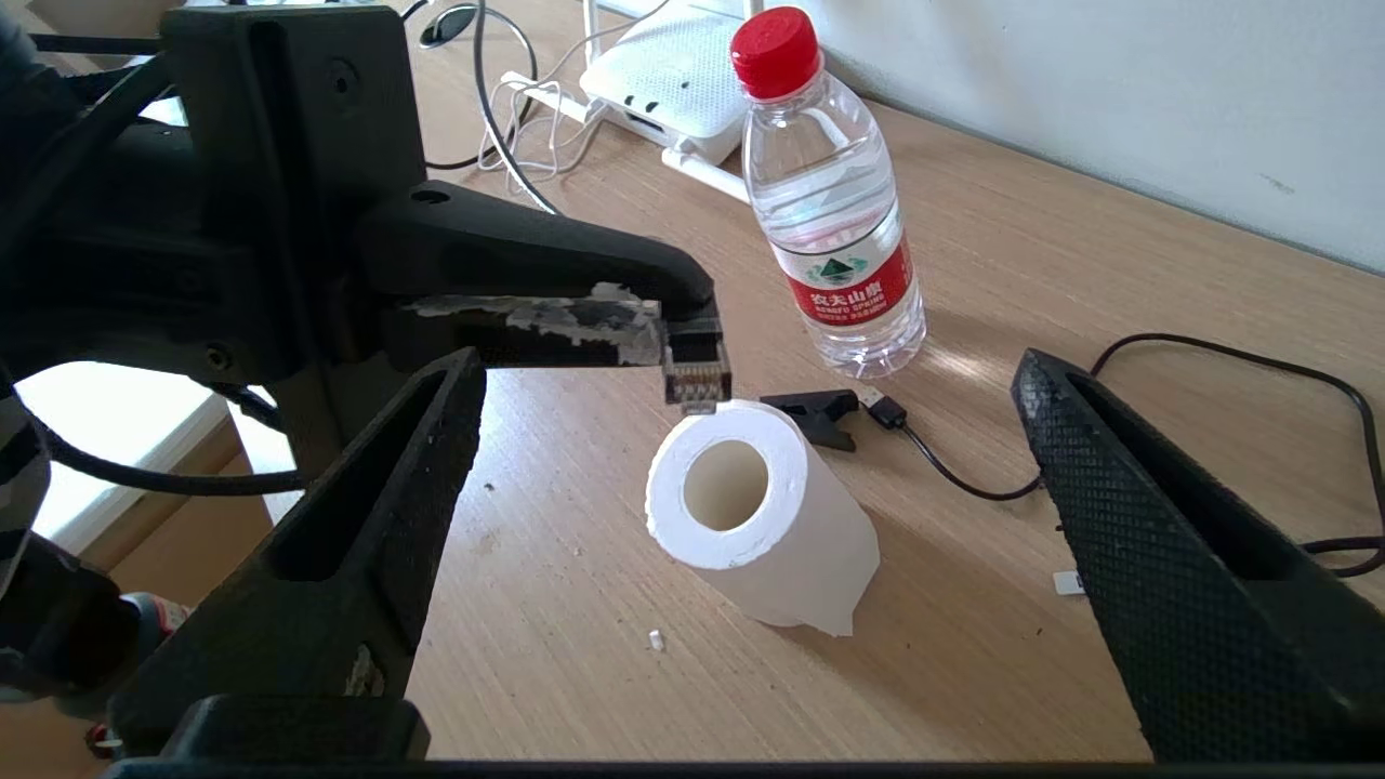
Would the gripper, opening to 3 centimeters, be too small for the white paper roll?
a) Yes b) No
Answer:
a
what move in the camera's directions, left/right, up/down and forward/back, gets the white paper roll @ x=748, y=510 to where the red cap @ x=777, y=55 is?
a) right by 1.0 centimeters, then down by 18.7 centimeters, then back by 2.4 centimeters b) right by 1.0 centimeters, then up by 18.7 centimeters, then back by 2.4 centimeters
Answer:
b
